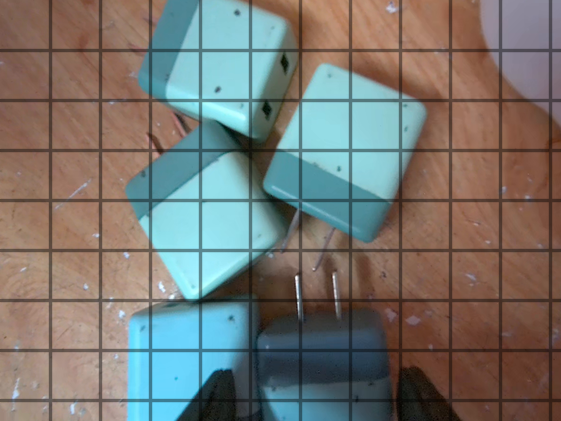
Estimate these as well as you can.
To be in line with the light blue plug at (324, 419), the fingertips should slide 0.2 cm to the right.
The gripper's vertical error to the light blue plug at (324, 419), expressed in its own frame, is 0.3 cm down.
